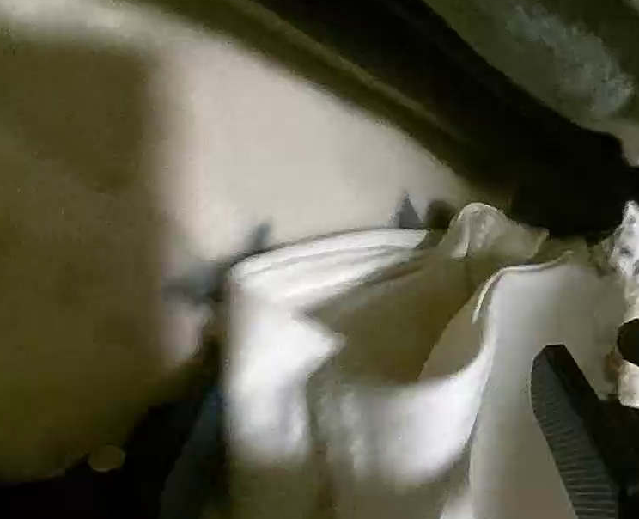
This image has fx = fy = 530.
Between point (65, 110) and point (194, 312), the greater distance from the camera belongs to point (194, 312).
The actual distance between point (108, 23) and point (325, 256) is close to 0.086 m.
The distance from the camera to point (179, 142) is 0.121 m.
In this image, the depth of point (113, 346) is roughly 0.107 m.
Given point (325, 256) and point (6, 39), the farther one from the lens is point (325, 256).
